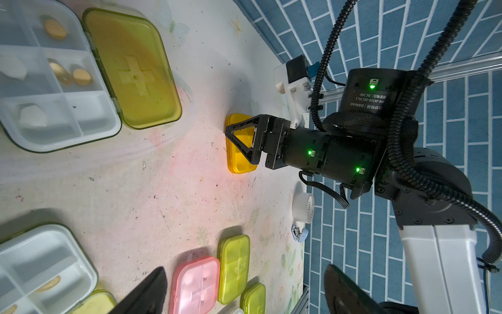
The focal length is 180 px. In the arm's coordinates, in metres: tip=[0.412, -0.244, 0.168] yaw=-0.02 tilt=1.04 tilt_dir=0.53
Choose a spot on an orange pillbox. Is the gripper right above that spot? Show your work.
Orange pillbox: pixel (240, 164)
Where the gripper would land: (124, 220)
Gap right in the picture: about 0.172 m
Gap up in the picture: about 0.055 m
Picture right, in the arm's axes = (cos(yaw), sin(yaw)) = (cos(-0.02), sin(-0.02)) = (1.000, -0.020)
Picture up, in the arm's axes = (-sin(yaw), cos(yaw)) = (0.020, 1.000)
Move = gap right * picture right + gap up * picture up = 0.172 * (1.000, -0.020) + 0.055 * (0.020, 1.000) = (0.173, 0.052) m
New position = tip + move = (0.412, -0.244) + (0.173, 0.052) = (0.585, -0.192) m
Distance to move = sqrt(0.173^2 + 0.052^2) = 0.181 m
Lined up (within 0.02 m)? 0.181 >= 0.02, so no
